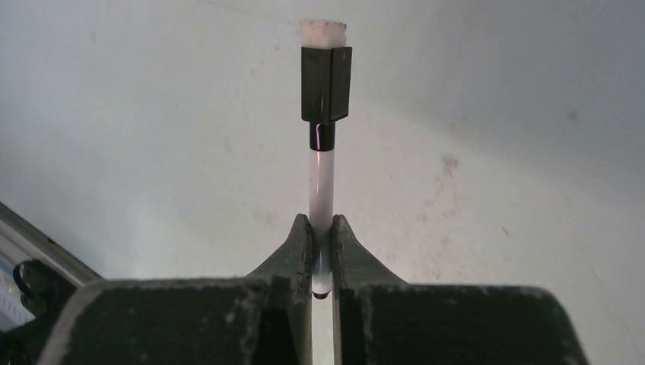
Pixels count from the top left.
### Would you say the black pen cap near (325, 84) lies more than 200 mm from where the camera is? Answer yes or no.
No

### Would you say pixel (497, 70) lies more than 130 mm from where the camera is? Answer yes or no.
Yes

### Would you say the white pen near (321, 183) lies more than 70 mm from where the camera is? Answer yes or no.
Yes

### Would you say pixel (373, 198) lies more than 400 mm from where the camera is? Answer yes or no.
No

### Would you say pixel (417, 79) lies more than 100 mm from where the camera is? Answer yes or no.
Yes

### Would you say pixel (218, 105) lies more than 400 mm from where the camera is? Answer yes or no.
No

